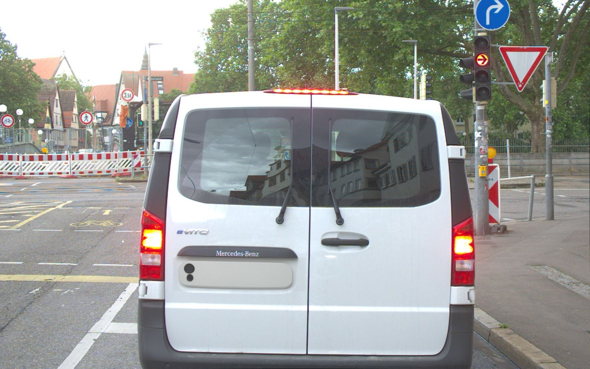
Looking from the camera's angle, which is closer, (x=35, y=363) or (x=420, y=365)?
(x=420, y=365)

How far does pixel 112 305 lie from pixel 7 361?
2.76 metres

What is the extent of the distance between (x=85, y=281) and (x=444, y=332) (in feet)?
23.5

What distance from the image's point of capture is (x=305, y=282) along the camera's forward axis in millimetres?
5460

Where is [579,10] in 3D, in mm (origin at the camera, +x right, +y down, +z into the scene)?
(12906, -7609, 47477)

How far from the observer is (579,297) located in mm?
10811

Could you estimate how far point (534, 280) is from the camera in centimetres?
1198

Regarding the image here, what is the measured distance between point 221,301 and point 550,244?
11362 mm

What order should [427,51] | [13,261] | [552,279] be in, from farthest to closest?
[427,51] → [13,261] → [552,279]

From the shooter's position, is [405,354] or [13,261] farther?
[13,261]

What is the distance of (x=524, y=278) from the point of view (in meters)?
12.1

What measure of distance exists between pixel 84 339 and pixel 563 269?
6919mm

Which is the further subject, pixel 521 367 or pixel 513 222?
pixel 513 222

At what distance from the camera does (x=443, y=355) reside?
18.1 feet

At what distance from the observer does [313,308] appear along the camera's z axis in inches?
215

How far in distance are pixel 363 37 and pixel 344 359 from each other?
4278 cm

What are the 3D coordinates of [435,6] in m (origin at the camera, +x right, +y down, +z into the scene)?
(5.71, -6.95, 42.28)

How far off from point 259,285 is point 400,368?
837 millimetres

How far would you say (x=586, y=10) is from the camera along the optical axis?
47620mm

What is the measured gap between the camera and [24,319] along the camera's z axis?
942cm

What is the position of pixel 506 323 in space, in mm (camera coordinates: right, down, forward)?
(1837, 1221, 9066)

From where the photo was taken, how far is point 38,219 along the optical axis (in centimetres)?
2023

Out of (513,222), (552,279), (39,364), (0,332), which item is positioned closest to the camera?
(39,364)
